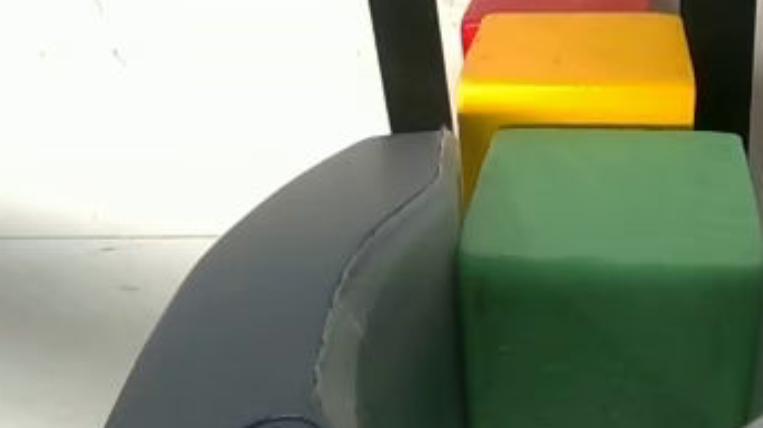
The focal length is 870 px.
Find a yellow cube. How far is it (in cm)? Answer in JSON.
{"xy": [540, 69], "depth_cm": 15.1}
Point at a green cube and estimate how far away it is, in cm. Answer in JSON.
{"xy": [608, 247], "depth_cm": 11.3}
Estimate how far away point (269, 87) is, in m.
0.246
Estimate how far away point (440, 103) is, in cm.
24.0
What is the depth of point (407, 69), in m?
0.236
